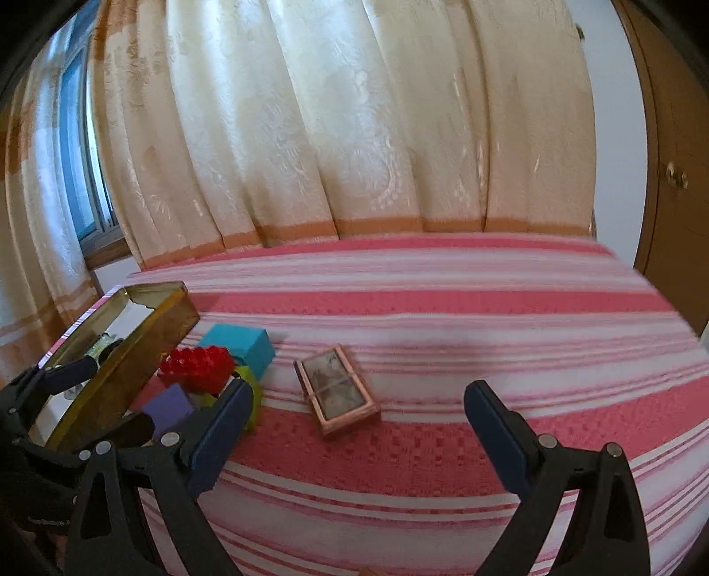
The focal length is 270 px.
Input: Looking at this photo, what's the depth of the surface at [258, 504]?
[A] 123 mm
[B] 192 mm
Output: A
Input: From the camera, how far is the surface at [340, 71]?
[A] 429 mm
[B] 300 mm
Output: B
Input: Need the closer of the surface at [533, 151] and the surface at [527, 217] to the camera.
[A] the surface at [527, 217]
[B] the surface at [533, 151]
Output: B
Input: Roughly how far is the surface at [303, 107] from the surface at [516, 280] in the actual scene?
[A] 409 mm
[B] 206 mm
Output: A
Input: Given the surface at [303, 107] and the surface at [516, 280], return the one closer to the camera.
[A] the surface at [516, 280]
[B] the surface at [303, 107]
Output: A
